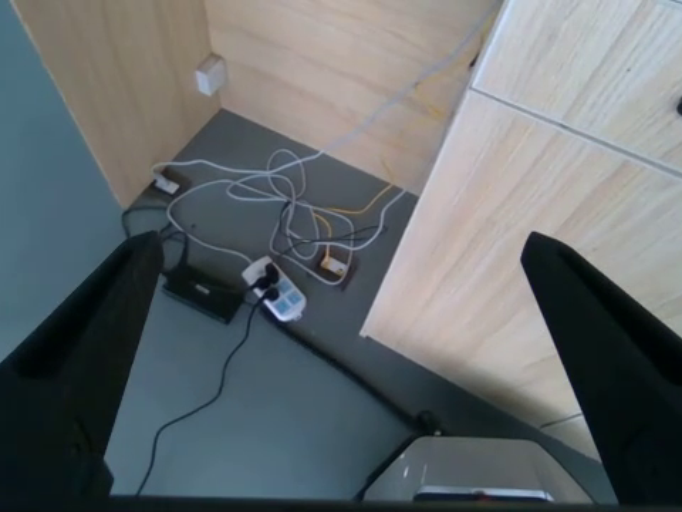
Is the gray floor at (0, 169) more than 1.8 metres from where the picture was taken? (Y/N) N
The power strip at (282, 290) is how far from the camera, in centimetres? The camera is 114.1 centimetres from the power strip at (282, 290).
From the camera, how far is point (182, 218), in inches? About 47.7 inches.
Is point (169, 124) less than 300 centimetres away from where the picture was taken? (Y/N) Y
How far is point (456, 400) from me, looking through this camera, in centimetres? Looks like 109.6 centimetres.
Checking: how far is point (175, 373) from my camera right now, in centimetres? About 104.2 centimetres from the camera.
